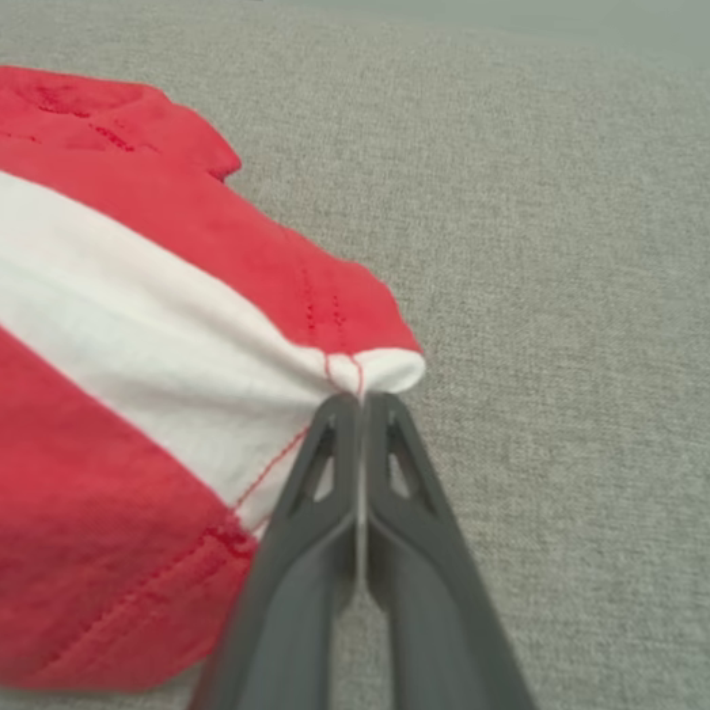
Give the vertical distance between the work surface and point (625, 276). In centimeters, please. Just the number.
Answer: 0.0
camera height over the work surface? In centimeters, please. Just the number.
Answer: 13.0
